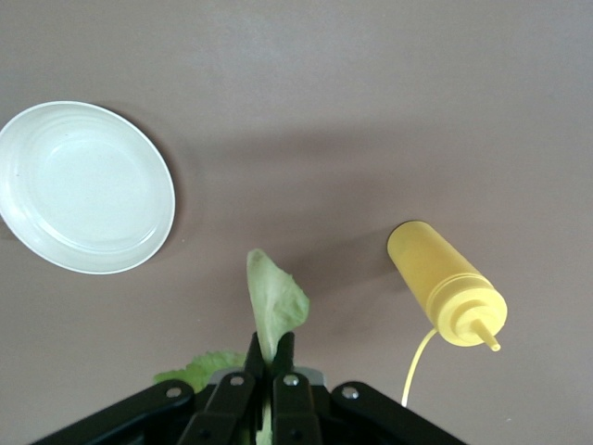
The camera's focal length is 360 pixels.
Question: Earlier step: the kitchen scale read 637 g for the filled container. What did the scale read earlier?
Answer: 637 g

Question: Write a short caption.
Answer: A robot gripper holds a leafy green piece near a white plate and a squeeze bottle.

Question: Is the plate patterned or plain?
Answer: The plate is plain white with no printed pattern.

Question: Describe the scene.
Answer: A black gripper at the bottom of the view holds a pale green leaf over a plain greyish-brown surface. A round white plate is on the left, and a yellow squeeze bottle with a nozzle is on the right.

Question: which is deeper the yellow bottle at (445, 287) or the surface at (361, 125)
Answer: the surface at (361, 125)

